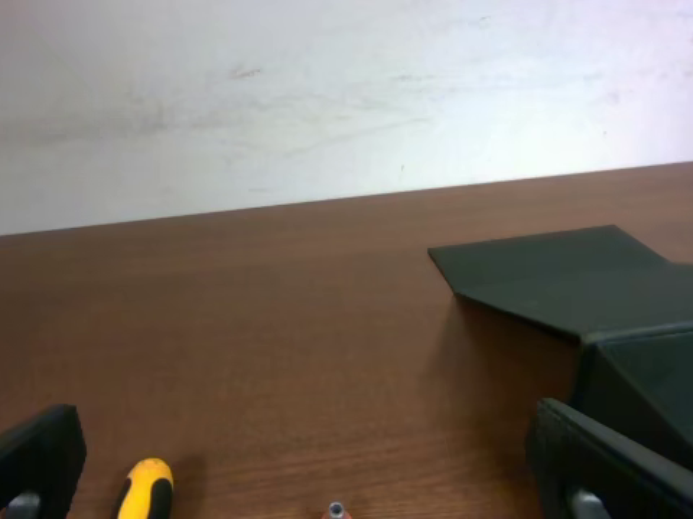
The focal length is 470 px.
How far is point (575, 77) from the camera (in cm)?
58.1
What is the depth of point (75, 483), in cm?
9.4
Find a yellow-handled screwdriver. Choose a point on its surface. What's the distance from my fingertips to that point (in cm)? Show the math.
Where the fingertips would meet: at (303, 426), depth ≈ 9.5 cm
Yellow-handled screwdriver: at (147, 476), depth ≈ 24.9 cm
Ahead = object depth - fingertip depth = 24.9 - 9.5 = 15.4 cm
Right of the fingertips ≈ -8.5 cm
Down from the fingertips ≈ 8.2 cm
Total distance = √(ahead² + right² + down²) = √(15.4² + (-8.5)² + 8.2²) = 19.4 cm
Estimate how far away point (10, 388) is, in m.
0.362
